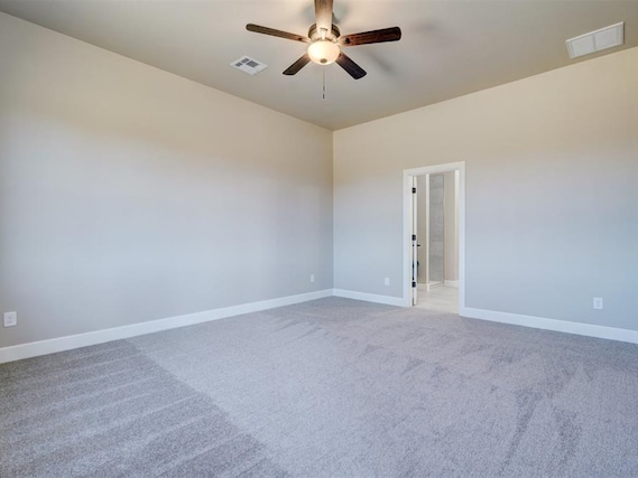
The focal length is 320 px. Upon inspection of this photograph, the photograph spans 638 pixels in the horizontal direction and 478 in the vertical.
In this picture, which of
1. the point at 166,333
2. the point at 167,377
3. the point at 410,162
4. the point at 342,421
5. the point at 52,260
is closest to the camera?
the point at 342,421

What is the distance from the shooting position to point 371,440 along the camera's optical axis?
1748 mm

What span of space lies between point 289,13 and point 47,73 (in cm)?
235

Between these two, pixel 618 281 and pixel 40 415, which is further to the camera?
pixel 618 281

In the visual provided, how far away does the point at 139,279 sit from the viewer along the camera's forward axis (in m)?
3.70

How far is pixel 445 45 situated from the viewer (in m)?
3.15

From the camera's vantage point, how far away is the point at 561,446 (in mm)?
1657

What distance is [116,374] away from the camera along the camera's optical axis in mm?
2679

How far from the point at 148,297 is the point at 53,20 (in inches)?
109

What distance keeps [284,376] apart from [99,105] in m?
3.27

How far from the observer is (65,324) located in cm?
324

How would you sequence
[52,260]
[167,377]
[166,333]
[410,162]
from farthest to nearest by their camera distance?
1. [410,162]
2. [166,333]
3. [52,260]
4. [167,377]

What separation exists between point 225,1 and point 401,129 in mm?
3178

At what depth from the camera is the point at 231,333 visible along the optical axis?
3.73 m

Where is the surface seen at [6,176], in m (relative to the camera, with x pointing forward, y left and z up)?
(2.93, 2.71, 0.55)

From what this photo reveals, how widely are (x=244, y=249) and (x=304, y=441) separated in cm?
322

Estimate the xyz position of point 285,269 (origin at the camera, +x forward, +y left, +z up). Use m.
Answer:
(5.20, 0.53, -0.48)

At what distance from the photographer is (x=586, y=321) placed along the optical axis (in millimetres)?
3416

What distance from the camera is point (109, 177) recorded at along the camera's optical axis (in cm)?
349

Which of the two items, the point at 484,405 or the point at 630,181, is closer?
the point at 484,405

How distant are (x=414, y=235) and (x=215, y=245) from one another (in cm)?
302

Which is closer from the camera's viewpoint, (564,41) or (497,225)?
(564,41)

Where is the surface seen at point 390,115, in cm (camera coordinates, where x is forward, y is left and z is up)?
(518, -117, 200)
